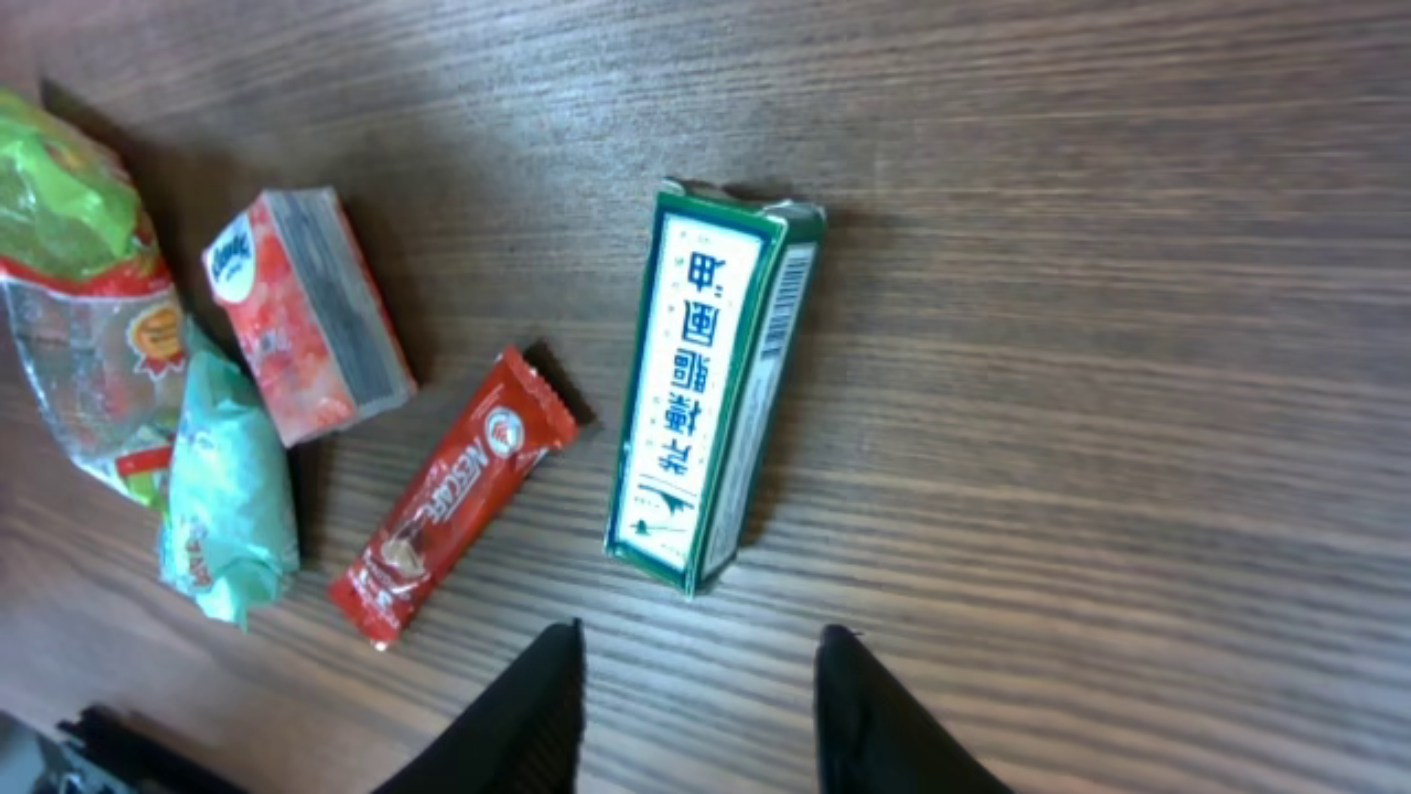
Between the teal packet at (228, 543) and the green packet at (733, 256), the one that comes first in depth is the green packet.
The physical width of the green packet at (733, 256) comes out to 33mm.
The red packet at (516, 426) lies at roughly 210mm from the camera.
